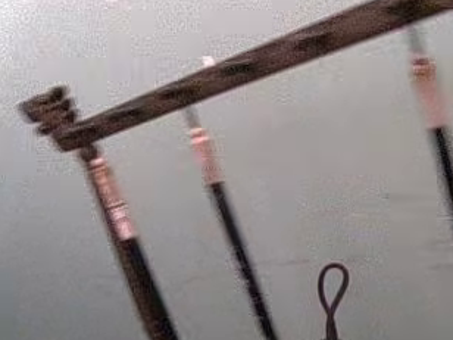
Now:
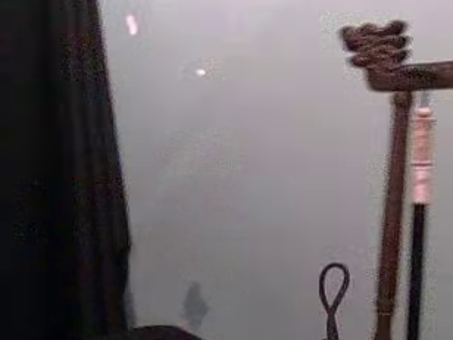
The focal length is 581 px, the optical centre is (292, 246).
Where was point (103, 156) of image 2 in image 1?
out of view
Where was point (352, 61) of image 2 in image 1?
[39, 130]
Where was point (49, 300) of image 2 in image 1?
out of view
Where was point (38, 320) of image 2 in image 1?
out of view
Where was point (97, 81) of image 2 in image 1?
out of view
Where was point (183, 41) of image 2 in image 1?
out of view
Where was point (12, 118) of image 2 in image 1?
out of view
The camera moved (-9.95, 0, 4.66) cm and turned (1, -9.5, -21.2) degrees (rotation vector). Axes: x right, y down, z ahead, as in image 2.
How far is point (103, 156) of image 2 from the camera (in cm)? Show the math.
In image 1: out of view, so can't triangulate
Depth by eye ≈ 93.1 cm
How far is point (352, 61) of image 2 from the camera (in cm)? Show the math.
In image 1: (39, 130)
Lens distortion: small
Corrected for the turn = (39, 130) rotated by (-1, 9.5, 21.2) degrees = (198, 84)
Disparity in x = 198 − 352 = -154 px
Pixels from centre = 198 − 292 = -94 px
Depth = (focal length × move right − pixels from centre × move ahead) ÷ disparity = (581 × (-9.95) − (-94) × 4.66) ÷ (-154) = (-5780.95 − (-438.04)) ÷ (-154) = -5342.91 ÷ (-154) = 34.7 cm
